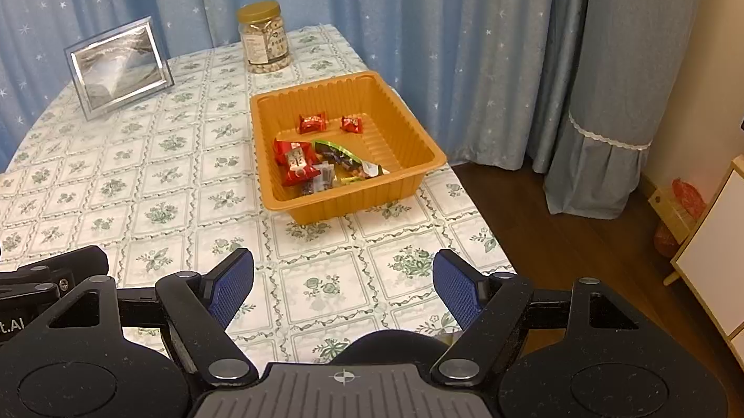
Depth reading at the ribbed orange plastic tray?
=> 50.1 cm from the camera.
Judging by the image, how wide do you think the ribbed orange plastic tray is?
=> 21.5 cm
